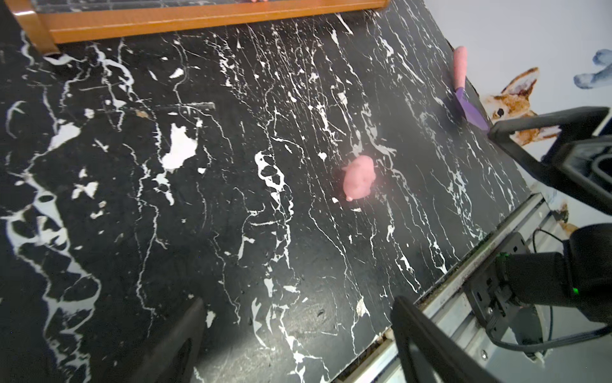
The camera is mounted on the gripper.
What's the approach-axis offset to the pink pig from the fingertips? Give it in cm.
15.0
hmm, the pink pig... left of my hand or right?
right
